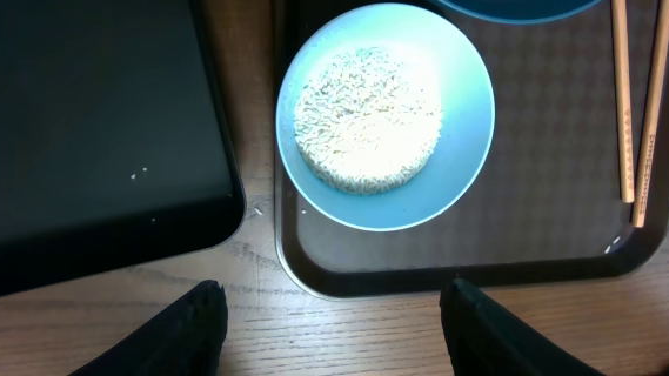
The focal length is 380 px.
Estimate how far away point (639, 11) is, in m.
0.27
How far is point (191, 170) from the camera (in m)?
0.24
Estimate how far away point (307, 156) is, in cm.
23.4
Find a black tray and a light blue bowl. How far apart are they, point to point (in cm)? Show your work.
Black tray: at (535, 228), depth ≈ 28.8 cm
Light blue bowl: at (405, 27), depth ≈ 21.2 cm
Offset in the image plane ≈ 16.9 cm
Depth offset = 28.8 - 21.2 = 7.6 cm
Straight-line distance = sqrt(offset in the image plane^2 + depth offset^2) = sqrt(16.9^2 + 7.6^2) = 18.5 cm
